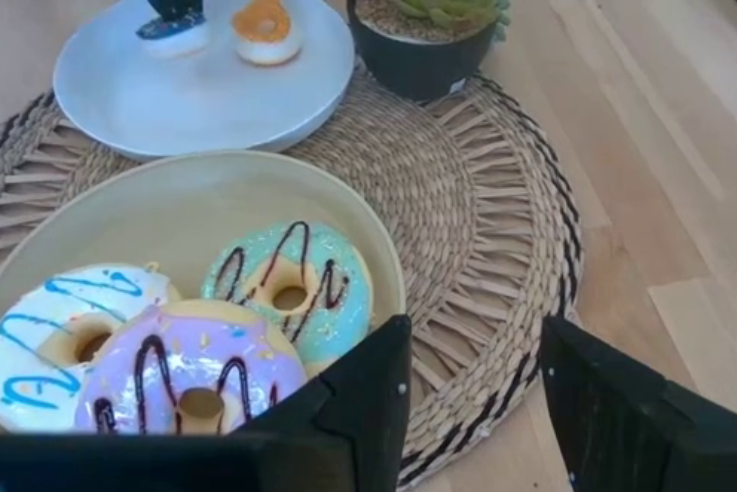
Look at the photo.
end effector tip to the pale-green plate seen at column 137, row 208 distance:
24.9 cm.
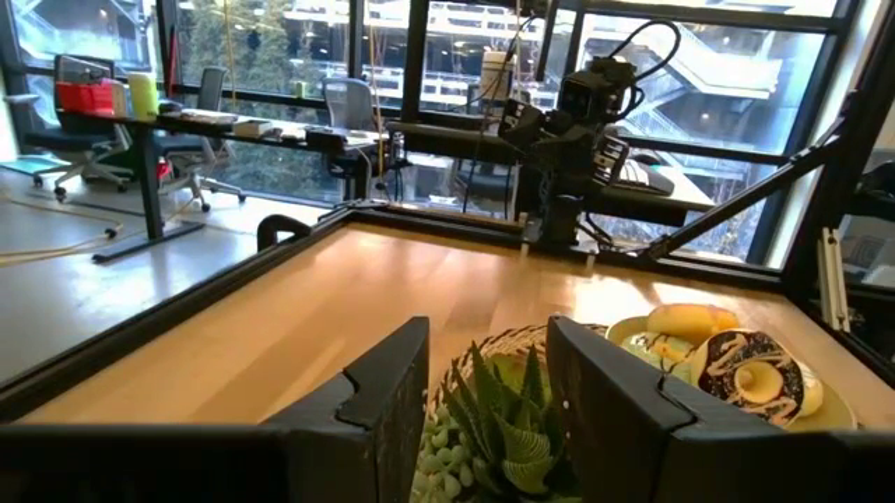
end effector tip to the chocolate donut seen at column 750, row 370 distance:
34.7 cm.
